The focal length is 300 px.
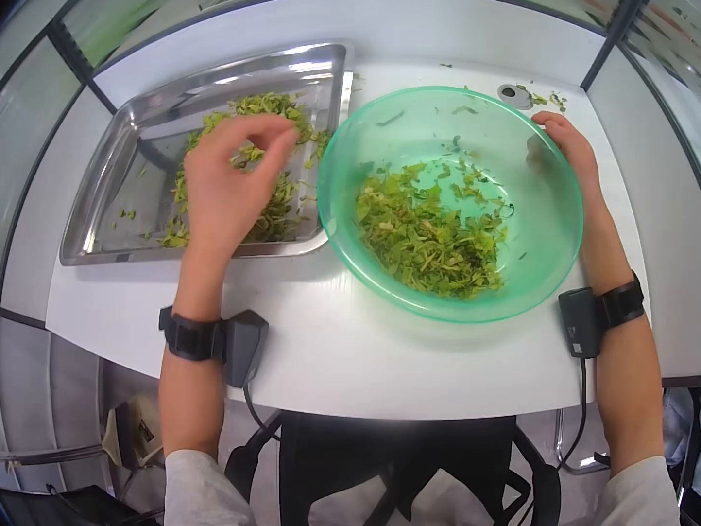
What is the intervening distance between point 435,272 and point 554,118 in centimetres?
20.8

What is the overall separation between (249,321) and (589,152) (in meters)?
0.364

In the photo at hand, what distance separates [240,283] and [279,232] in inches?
2.65

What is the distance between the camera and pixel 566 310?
0.225 metres

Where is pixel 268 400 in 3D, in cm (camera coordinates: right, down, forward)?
(-9.2, 14.7, 28.9)

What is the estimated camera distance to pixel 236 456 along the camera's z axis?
0.362 m

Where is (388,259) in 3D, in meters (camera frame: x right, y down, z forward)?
(0.034, -0.003, 0.267)

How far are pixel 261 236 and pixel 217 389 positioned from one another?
16.3 centimetres

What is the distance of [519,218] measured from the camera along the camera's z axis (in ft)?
0.917

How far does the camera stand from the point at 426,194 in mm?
302

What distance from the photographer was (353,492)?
0.371m

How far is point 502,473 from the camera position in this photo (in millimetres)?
427

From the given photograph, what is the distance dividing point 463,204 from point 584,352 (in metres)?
0.201

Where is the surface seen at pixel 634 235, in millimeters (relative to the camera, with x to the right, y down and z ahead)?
(369, -39, 256)

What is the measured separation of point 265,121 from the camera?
200 mm

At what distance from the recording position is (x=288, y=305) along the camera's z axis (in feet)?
0.960

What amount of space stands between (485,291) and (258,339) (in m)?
0.205

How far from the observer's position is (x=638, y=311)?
0.585 ft
